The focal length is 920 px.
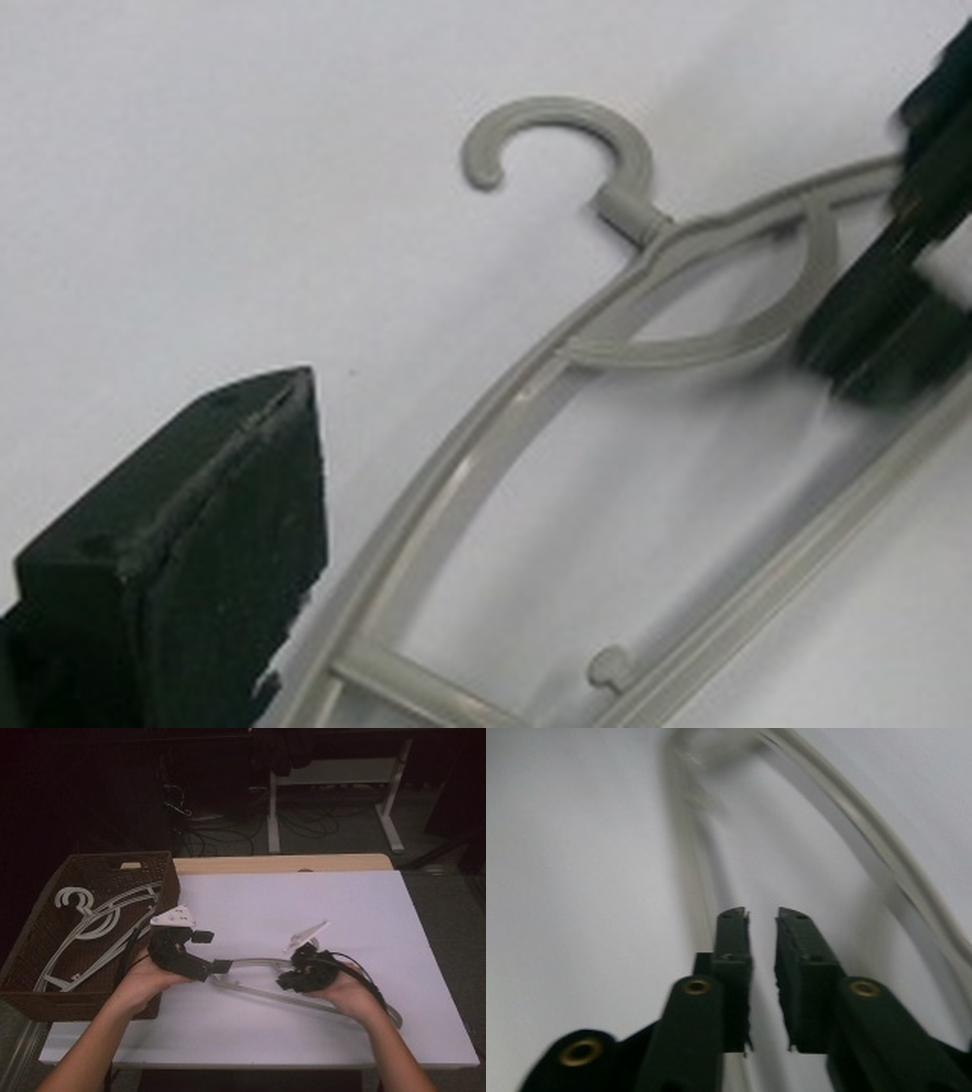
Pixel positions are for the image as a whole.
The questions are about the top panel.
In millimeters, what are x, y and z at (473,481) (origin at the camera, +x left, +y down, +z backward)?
(3, 32, -247)

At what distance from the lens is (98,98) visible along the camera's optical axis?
1.074ft

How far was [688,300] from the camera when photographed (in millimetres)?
291

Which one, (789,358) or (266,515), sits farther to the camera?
(789,358)

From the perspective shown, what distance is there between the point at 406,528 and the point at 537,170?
144 millimetres

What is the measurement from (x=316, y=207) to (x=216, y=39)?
0.096 meters

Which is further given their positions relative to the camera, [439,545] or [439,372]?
[439,372]

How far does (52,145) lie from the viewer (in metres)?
0.312

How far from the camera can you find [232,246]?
29.1 centimetres

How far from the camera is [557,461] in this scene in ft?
0.828

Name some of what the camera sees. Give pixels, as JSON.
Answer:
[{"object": "hanger", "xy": [629, 212]}]

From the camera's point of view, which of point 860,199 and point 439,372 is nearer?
point 439,372

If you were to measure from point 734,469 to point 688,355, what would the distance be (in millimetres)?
40

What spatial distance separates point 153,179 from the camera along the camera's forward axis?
30.6 centimetres

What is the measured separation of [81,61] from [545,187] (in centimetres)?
16.8

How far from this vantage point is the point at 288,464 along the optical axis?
9.1 cm

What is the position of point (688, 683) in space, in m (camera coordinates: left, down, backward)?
(-0.049, 0.078, -0.217)

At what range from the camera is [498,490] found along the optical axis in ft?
0.807
